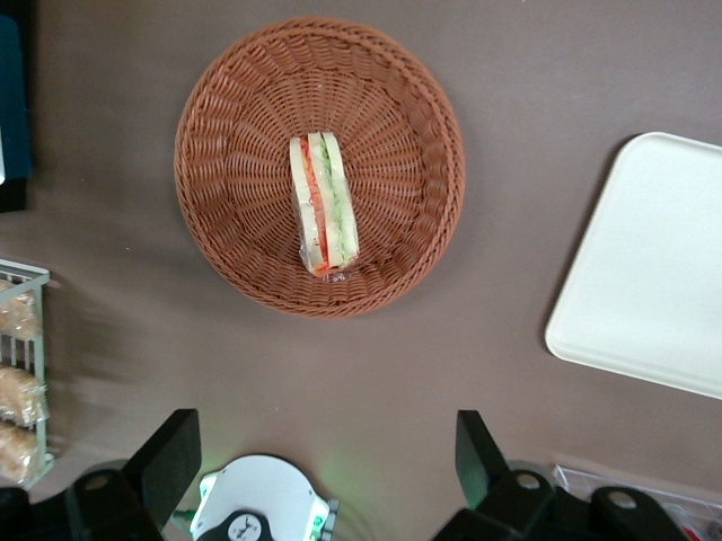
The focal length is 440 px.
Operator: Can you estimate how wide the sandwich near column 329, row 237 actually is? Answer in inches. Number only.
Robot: 2.0
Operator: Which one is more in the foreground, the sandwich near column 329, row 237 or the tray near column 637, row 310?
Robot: sandwich
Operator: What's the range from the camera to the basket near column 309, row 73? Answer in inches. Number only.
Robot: 17.6
